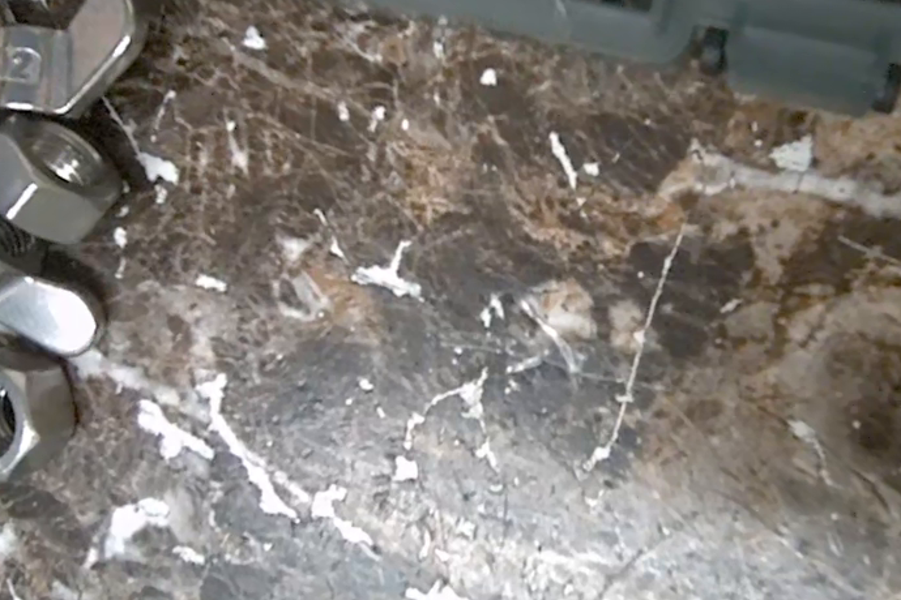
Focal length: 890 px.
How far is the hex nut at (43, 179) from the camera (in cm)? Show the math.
True span ≈ 2.1 cm
Edges: (10, 224), (77, 134)
Span in pixels = √((77 − 10)² + (224 − 134)²) = 112 px
Distance = focal length × true span ÷ span in pixels = 890 × 2.1 ÷ 112 = 16.7 cm
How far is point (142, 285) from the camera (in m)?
0.193
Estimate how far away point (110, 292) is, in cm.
19.5
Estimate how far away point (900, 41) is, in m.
0.104
